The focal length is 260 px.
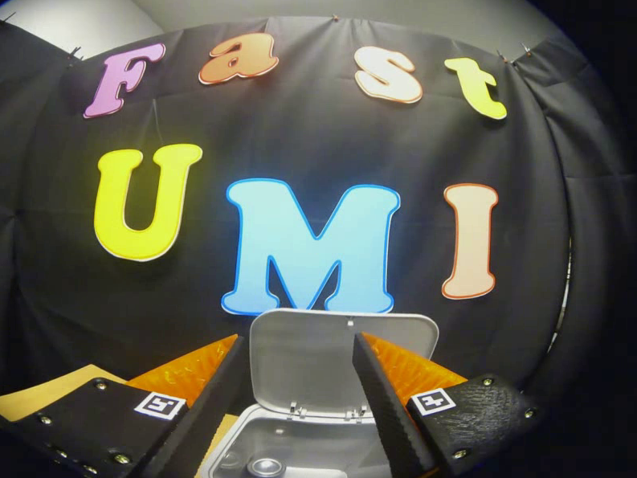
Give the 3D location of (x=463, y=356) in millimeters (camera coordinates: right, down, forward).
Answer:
(361, 331, 499)

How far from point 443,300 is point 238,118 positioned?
61.4 cm

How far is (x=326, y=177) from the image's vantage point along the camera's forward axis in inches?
18.57

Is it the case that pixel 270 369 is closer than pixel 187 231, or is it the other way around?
pixel 270 369

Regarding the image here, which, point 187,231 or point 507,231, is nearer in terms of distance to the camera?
point 187,231

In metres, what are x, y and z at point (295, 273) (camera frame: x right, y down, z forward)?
(-0.041, 0.071, 0.456)

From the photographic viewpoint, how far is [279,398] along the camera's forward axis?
0.245 meters

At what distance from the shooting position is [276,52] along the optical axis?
47.9 centimetres

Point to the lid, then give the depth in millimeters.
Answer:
(342,357), 219 millimeters

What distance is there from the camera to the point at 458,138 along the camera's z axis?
50.5cm

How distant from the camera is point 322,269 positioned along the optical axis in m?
0.460

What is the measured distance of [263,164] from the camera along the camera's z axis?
461 mm

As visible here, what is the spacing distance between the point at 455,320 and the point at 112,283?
2.529 ft

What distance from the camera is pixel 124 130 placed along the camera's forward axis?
42.1 cm

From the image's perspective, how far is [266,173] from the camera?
18.16 inches

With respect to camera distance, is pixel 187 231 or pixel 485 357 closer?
pixel 187 231

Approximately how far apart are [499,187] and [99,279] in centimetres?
98.9

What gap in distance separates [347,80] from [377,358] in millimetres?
610

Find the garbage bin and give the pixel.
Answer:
(306, 462)
